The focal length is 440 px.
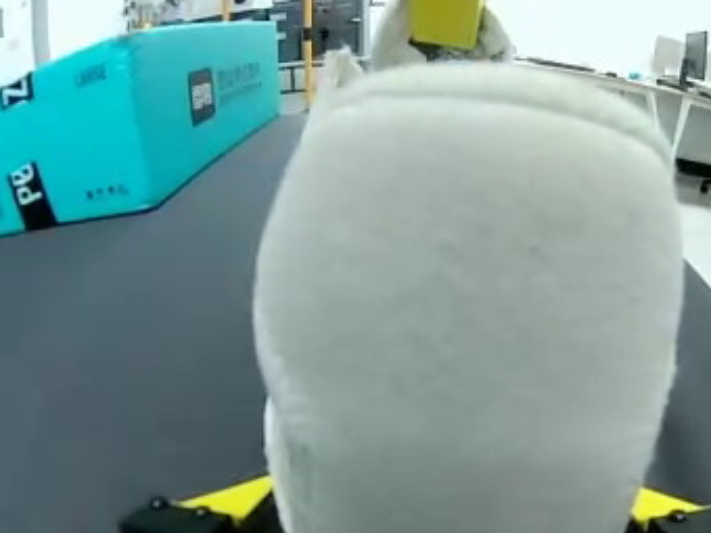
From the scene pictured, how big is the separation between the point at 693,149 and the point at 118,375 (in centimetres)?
372.8

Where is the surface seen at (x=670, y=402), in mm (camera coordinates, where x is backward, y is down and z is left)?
(-139, 53, -127)

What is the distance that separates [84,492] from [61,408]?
54 mm

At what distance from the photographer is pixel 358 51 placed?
8.245 ft

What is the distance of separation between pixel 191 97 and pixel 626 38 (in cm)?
324.3

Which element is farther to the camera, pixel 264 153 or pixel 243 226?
pixel 264 153

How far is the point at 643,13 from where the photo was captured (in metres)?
2.302

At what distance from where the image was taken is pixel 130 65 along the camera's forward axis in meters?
0.296

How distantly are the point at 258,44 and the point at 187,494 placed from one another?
1.929 ft

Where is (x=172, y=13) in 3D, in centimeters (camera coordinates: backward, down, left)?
(-272.8, -192.4, 145.3)

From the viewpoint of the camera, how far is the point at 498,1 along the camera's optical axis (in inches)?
98.45

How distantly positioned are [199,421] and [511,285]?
0.145 meters

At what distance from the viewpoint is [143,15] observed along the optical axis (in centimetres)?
274.2

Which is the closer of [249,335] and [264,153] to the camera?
[249,335]

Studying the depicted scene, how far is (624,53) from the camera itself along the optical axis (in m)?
2.490

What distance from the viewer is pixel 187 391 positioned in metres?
0.171

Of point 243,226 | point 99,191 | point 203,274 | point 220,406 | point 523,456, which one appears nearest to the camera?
point 523,456

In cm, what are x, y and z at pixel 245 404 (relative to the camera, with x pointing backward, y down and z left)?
(-16.2, 5.2, 4.4)

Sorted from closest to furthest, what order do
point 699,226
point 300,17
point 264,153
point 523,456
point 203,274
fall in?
point 523,456 → point 203,274 → point 264,153 → point 699,226 → point 300,17

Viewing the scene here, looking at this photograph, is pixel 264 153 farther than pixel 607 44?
No

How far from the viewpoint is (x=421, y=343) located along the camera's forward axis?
5.2 cm

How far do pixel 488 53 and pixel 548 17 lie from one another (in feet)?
10.312

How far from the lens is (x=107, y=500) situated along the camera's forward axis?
12.5 centimetres
